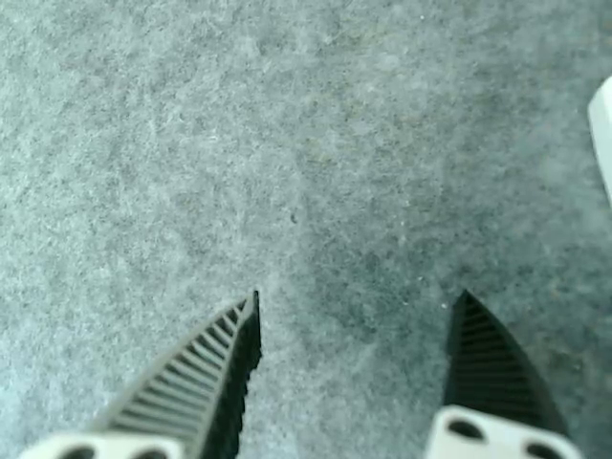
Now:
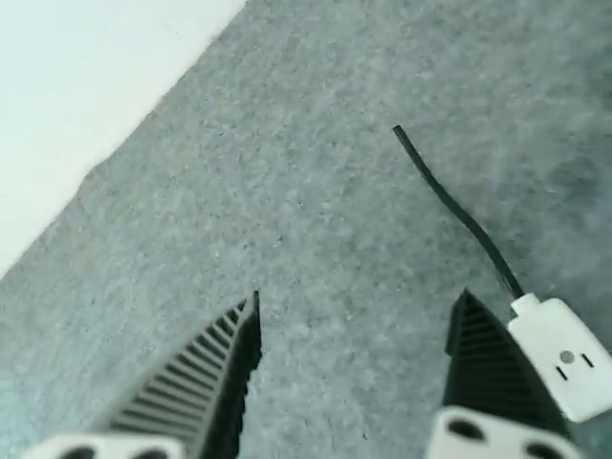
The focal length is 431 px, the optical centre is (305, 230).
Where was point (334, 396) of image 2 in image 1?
[268, 158]
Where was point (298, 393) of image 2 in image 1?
[218, 145]
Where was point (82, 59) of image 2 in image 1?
out of view
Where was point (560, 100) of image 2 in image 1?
out of view
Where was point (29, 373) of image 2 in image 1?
out of view
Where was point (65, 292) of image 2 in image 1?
out of view
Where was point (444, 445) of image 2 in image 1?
on the gripper
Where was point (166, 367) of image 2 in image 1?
on the gripper
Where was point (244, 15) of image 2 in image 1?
out of view
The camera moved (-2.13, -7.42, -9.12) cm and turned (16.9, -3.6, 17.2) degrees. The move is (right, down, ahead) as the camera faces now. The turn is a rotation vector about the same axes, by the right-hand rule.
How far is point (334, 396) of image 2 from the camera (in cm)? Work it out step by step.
In image 1: (268, 158)
Lens distortion: small
Without the rotation = (268, 158) rotated by (-16.9, 3.6, -17.2) degrees = (295, 294)
Shift in y = 294 - 396 = -102 px
Pixels from centre = 294 - 230 = 64 px
Depth = (focal length · move down - pixels from centre · move ahead) / shift = (431 · (-7.42) - 64 · (-9.12)) / (-102) = (-3198.02 - (-583.68)) / (-102) = -2614.34 / (-102) = 25.6 cm
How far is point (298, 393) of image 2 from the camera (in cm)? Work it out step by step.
In image 1: (218, 145)
Lens distortion: small
Without the rotation = (218, 145) rotated by (-16.9, 3.6, -17.2) degrees = (244, 297)
Shift in y = 297 - 393 = -96 px
Pixels from centre = 297 - 230 = 67 px
Depth = (focal length · move down - pixels from centre · move ahead) / shift = (431 · (-7.42) - 67 · (-9.12)) / (-96) = (-3198.02 - (-611.04)) / (-96) = -2586.98 / (-96) = 26.9 cm
